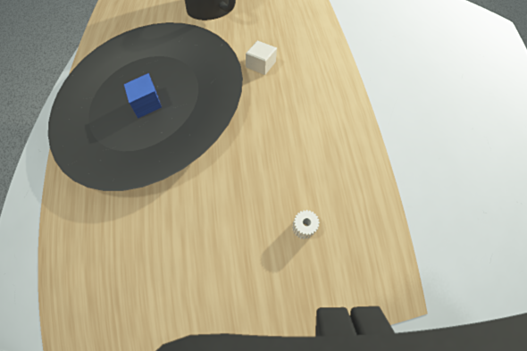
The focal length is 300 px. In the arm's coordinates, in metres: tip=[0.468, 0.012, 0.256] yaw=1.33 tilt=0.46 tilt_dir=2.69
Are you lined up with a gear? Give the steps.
Gear: pixel (307, 221)
Spot straight below the gripper: (293, 310)
Error right in the picture ≈ 0.012 m
Error up in the picture ≈ 0.084 m
Picture right, in the arm's axes = (cos(yaw), sin(yaw)) = (cos(1.33), sin(1.33)) = (0.238, 0.971)
Picture up, in the arm's axes = (-sin(yaw), cos(yaw)) = (-0.971, 0.238)
Move = error right × picture right + error up × picture up = 0.012 × (0.238, 0.971) + 0.084 × (-0.971, 0.238) = (-0.079, 0.032) m
Goal = tip + move = (0.468, 0.012) + (-0.079, 0.032) = (0.389, 0.044) m
Distance to move = √((-0.079)² + 0.032²) = 0.085 m
Lined up (within 0.02 m)? 0.085 ≥ 0.02, so no
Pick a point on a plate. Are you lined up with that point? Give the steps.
Plate: pixel (160, 137)
Spot straight below the gripper: (293, 310)
Error right in the picture ≈ -0.152 m
Error up in the picture ≈ 0.175 m
Picture right, in the arm's axes = (cos(yaw), sin(yaw)) = (cos(1.33), sin(1.33)) = (0.238, 0.971)
Picture up, in the arm's axes = (-sin(yaw), cos(yaw)) = (-0.971, 0.238)
Move = error right × picture right + error up × picture up = -0.152 × (0.238, 0.971) + 0.175 × (-0.971, 0.238) = (-0.206, -0.106) m
Goal = tip + move = (0.468, 0.012) + (-0.206, -0.106) = (0.262, -0.094) m
Distance to move = √((-0.206)² + (-0.106)²) = 0.232 m
Lined up (within 0.02 m)? 0.232 ≥ 0.02, so no
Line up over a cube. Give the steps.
Cube: pixel (142, 96)
Spot straight below the gripper: (293, 310)
Error right in the picture ≈ -0.173 m
Error up in the picture ≈ 0.209 m
Picture right, in the arm's axes = (cos(yaw), sin(yaw)) = (cos(1.33), sin(1.33)) = (0.238, 0.971)
Picture up, in the arm's axes = (-sin(yaw), cos(yaw)) = (-0.971, 0.238)
Move = error right × picture right + error up × picture up = -0.173 × (0.238, 0.971) + 0.209 × (-0.971, 0.238) = (-0.244, -0.118) m
Goal = tip + move = (0.468, 0.012) + (-0.244, -0.118) = (0.224, -0.106) m
Distance to move = √((-0.244)² + (-0.118)²) = 0.271 m
Lined up before moving (within 0.02 m)? 0.271 ≥ 0.02, so no
